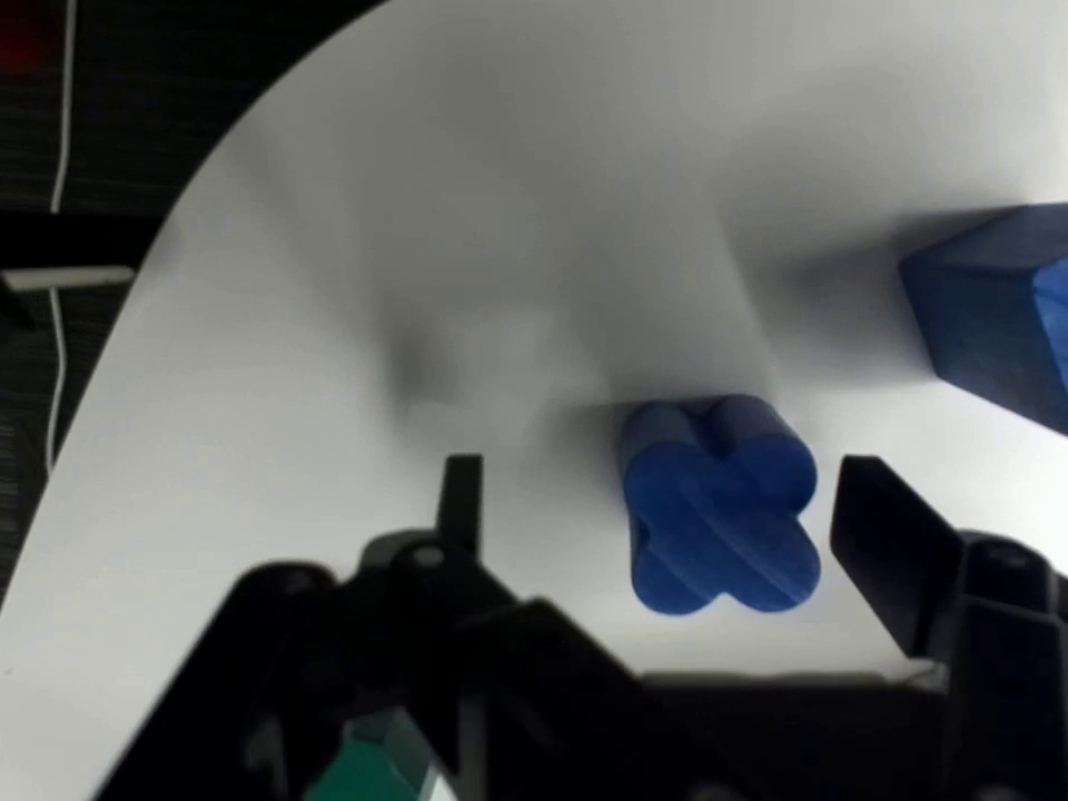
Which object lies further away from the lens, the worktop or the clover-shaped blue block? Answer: The worktop
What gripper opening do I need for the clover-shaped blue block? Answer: 3.5 cm
